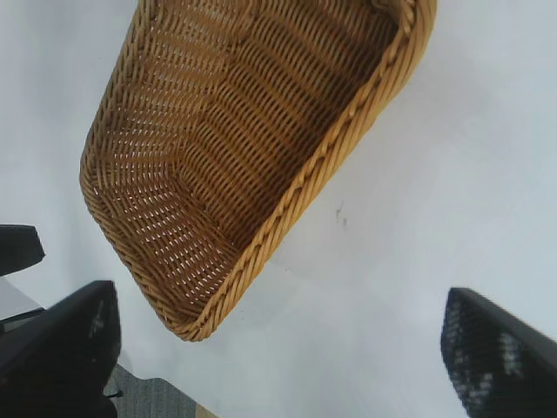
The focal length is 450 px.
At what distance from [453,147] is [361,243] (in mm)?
95

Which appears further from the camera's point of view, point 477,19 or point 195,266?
point 195,266

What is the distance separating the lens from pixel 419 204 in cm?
29.3

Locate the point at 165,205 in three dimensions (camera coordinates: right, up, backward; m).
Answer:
(-0.102, 0.001, -0.390)

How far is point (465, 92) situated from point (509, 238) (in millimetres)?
92

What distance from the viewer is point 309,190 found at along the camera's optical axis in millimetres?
243

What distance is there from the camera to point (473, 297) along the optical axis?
108 millimetres

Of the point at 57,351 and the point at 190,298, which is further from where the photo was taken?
the point at 190,298

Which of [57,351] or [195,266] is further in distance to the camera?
[195,266]

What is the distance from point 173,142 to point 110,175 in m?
0.06

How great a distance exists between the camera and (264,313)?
398 millimetres

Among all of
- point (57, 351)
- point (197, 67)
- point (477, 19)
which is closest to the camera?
point (57, 351)

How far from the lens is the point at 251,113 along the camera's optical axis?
0.35 metres

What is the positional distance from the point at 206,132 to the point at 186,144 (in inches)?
1.10

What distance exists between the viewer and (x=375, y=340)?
1.091 feet

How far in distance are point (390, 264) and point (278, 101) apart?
0.15m

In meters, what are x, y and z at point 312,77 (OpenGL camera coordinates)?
(0.024, 0.094, -0.319)

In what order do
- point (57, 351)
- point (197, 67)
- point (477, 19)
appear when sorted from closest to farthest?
1. point (57, 351)
2. point (477, 19)
3. point (197, 67)

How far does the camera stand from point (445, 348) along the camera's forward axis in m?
0.12

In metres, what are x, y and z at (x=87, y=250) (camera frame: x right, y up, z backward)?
(-0.255, -0.059, -0.581)

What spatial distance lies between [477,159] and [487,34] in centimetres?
7.3

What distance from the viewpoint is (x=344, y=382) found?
357 millimetres

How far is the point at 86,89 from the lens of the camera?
52.1 centimetres
